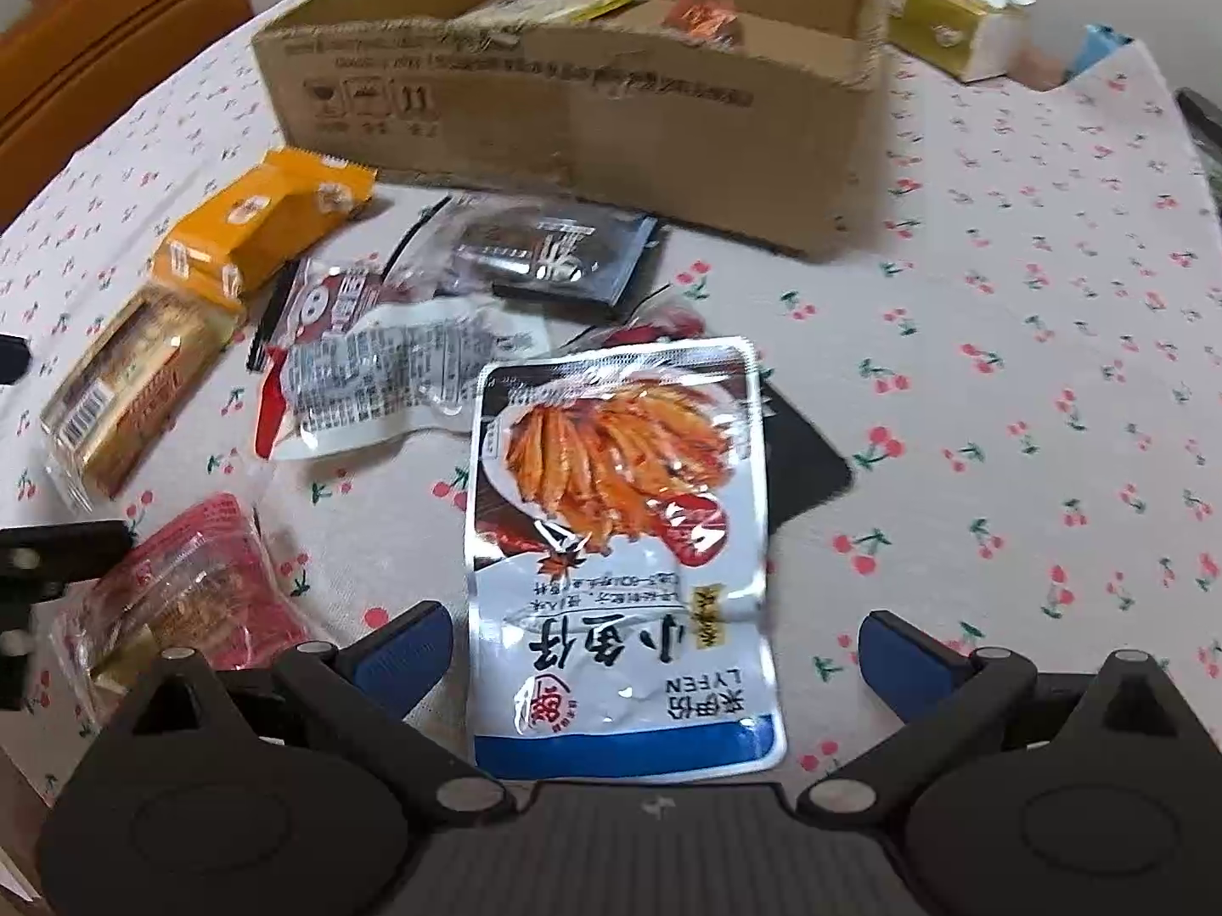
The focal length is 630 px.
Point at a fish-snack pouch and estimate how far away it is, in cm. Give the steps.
Pixel: (621, 546)
Opposite edges: (468, 576), (766, 555)
Span in pixels = √((766 - 468)² + (576 - 555)²) = 299 px
Real span ≈ 7.3 cm
Distance = focal length · real span / span in pixels = 630 · 7.3 / 299 = 15.4 cm
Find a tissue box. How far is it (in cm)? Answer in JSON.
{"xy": [952, 24], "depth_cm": 30.8}
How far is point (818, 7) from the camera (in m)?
0.32
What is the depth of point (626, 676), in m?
0.14
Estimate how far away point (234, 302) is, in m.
0.19
